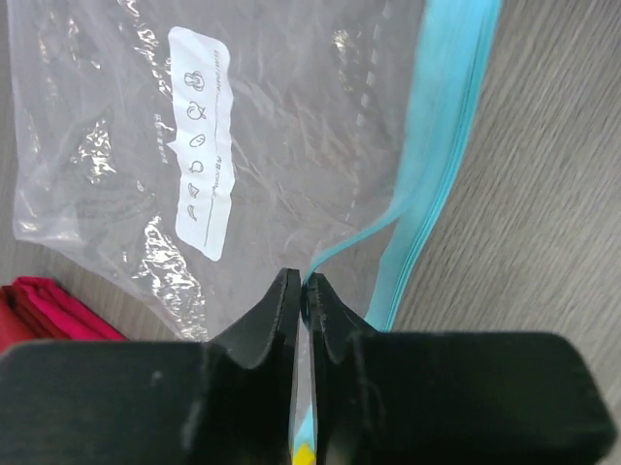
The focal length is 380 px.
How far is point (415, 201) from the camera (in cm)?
19.6
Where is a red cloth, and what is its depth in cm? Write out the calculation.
Position in the image: (65, 312)
Opposite edges: (57, 327), (78, 300)
Span in pixels = sqrt((78 - 57)^2 + (327 - 300)^2) = 34 px
Actual span: about 2.8 cm
Depth = focal length * actual span / span in pixels = 380 * 2.8 / 34 = 31.3 cm
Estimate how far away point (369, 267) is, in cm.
21.3
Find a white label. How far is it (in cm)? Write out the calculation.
Position in the image: (199, 57)
Opposite edges: (198, 34), (203, 254)
Span in pixels = sqrt((203 - 198)^2 + (254 - 34)^2) = 220 px
Actual span: about 14.3 cm
Depth = focal length * actual span / span in pixels = 380 * 14.3 / 220 = 24.7 cm
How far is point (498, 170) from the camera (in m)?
0.182
